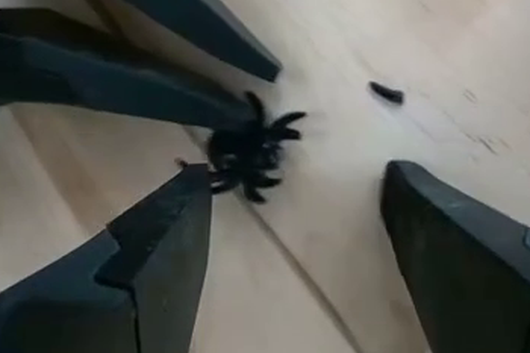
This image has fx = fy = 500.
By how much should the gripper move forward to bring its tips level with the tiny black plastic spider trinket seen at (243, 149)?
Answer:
The axial distance from the jaws to the tiny black plastic spider trinket seen at (243, 149) is 0.5 in.
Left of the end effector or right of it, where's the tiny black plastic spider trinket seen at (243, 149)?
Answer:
To line up with the tiny black plastic spider trinket seen at (243, 149), the gripper must shift left.
